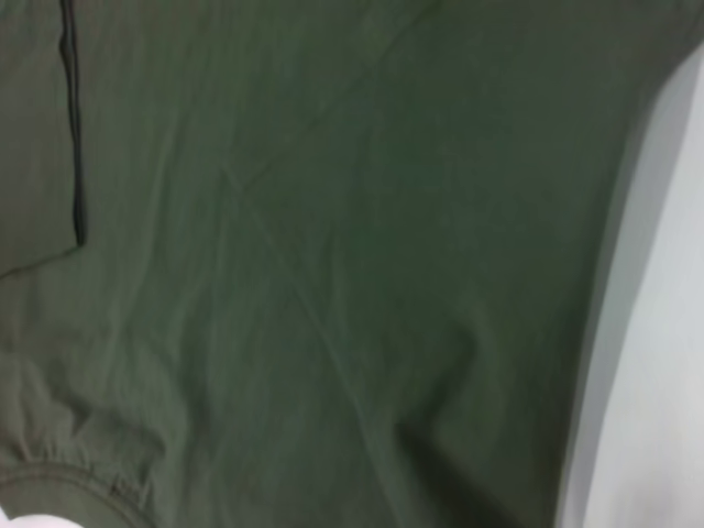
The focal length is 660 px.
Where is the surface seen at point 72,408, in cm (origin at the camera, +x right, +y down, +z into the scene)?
(-15.1, 7.5, 35.4)

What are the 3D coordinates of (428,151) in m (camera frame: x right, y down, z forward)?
(0.027, -0.044, 0.255)

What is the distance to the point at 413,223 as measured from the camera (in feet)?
0.83

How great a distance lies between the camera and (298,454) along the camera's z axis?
0.27 metres

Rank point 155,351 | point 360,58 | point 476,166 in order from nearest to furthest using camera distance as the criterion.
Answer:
point 476,166, point 360,58, point 155,351

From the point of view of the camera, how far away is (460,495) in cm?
22.7

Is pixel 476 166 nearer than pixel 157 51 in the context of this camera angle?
Yes

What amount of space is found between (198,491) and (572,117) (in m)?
0.22

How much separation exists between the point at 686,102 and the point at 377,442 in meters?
0.15

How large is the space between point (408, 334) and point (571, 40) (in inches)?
4.63

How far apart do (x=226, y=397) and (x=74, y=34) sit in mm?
254

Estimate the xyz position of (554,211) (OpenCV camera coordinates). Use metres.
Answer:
(0.066, -0.018, 0.224)

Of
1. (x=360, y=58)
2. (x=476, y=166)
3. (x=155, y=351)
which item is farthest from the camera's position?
(x=155, y=351)

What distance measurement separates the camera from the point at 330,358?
26.7cm

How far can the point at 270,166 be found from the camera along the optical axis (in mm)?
301

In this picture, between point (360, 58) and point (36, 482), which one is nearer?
point (360, 58)

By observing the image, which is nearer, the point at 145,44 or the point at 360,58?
the point at 360,58

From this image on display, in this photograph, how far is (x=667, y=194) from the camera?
205mm

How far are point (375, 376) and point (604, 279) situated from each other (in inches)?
3.56

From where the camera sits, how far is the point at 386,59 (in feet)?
0.90

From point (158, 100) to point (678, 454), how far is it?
0.29 meters

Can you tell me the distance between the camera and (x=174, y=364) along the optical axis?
316 mm

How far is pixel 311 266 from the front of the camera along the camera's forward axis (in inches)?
10.99
